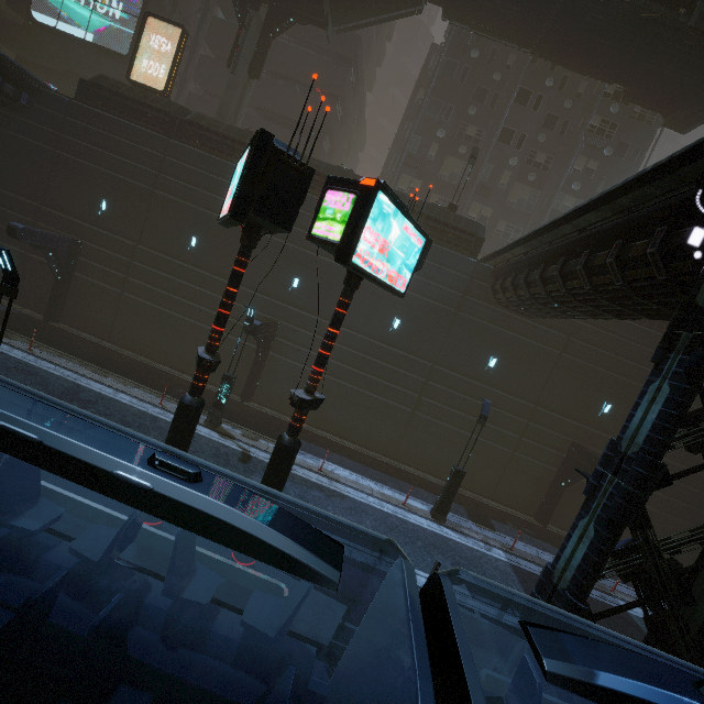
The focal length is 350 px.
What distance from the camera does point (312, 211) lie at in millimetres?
18984

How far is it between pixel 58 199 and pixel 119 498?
963 inches

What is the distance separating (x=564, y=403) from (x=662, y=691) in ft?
61.0

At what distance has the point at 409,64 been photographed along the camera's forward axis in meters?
69.4

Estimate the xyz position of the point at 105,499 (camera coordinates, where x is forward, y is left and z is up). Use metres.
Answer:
(9.40, 6.59, -3.95)

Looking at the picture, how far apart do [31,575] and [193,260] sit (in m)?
18.5

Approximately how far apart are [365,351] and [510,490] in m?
11.4

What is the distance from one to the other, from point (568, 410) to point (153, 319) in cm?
2385

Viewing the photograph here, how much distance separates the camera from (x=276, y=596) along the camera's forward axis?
15.0 ft

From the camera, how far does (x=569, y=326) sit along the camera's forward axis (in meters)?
18.7

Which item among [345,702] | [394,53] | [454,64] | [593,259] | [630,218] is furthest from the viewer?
[394,53]

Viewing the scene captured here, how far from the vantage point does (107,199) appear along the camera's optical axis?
19812mm

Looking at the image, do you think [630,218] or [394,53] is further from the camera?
[394,53]

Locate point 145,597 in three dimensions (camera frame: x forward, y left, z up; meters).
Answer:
(4.05, 2.37, -2.83)

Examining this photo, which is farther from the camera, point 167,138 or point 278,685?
point 167,138

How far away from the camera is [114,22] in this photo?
93.9ft

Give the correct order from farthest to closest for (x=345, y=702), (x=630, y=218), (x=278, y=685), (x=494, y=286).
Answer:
(x=494, y=286), (x=630, y=218), (x=345, y=702), (x=278, y=685)

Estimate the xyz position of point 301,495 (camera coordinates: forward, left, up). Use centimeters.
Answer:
(1317, 187, -537)

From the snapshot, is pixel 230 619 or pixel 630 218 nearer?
pixel 230 619

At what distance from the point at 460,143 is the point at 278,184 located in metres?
28.3

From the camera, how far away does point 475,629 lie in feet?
31.2

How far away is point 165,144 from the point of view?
754 inches

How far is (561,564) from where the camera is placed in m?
7.14
